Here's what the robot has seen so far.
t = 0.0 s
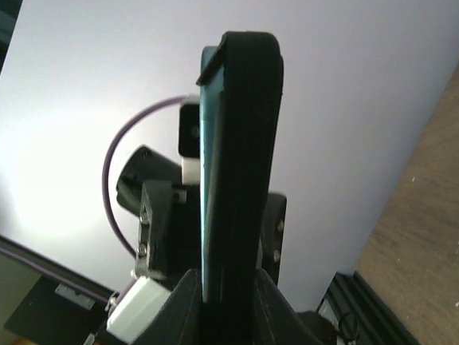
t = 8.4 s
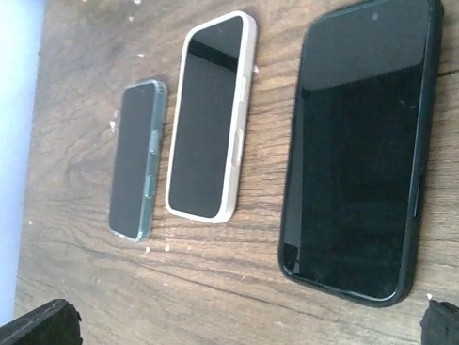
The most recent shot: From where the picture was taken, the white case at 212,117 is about 0.272 metres away.
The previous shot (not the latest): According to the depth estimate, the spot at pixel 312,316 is 0.418 metres from the camera.
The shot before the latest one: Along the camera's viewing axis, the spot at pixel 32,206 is 0.755 metres out.
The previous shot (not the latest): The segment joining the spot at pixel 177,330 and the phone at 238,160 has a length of 0.038 metres.
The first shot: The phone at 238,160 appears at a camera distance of 0.073 metres.
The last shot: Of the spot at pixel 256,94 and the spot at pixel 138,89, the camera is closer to the spot at pixel 256,94.
